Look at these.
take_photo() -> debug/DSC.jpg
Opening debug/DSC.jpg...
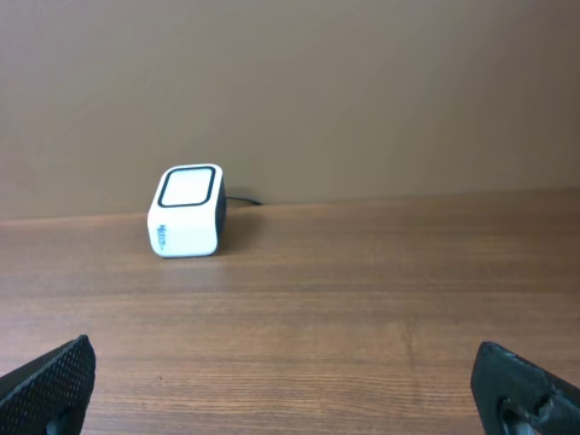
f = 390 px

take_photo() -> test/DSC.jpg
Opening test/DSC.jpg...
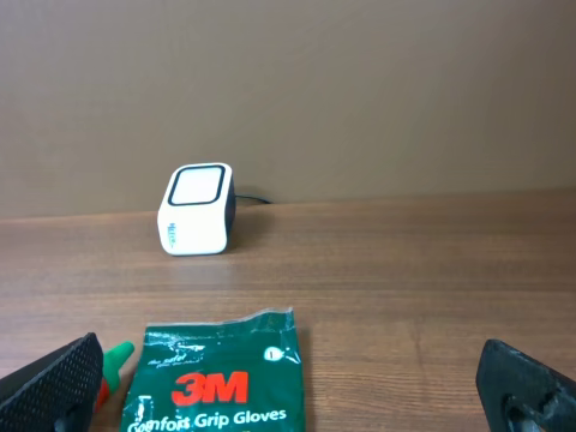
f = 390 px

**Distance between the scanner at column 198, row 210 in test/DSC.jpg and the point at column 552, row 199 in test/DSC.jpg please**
50.6 cm

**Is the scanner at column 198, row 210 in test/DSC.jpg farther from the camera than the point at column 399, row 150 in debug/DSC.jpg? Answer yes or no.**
no

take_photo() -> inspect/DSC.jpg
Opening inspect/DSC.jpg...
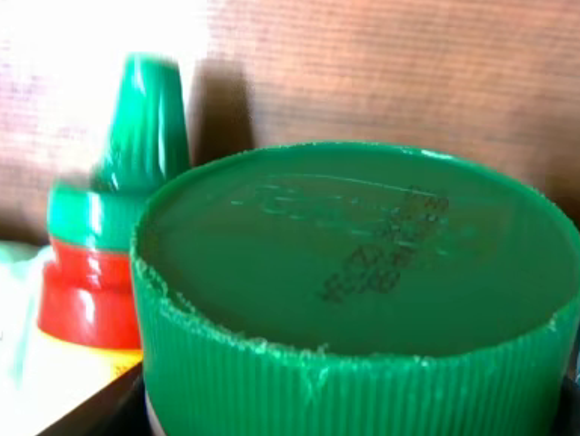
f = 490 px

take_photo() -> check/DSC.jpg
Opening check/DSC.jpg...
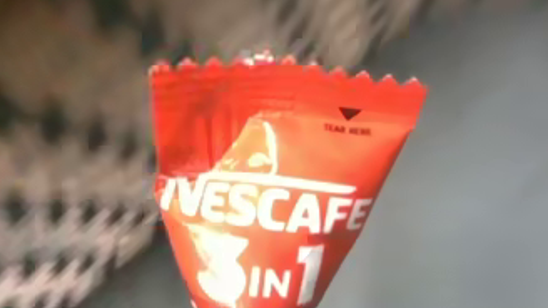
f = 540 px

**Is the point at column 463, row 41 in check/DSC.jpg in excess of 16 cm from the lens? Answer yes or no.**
yes

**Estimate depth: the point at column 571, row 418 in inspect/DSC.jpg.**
6.9 cm

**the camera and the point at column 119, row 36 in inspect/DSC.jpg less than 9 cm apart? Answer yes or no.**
no

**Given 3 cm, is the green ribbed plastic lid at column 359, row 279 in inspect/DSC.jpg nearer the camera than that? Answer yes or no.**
no

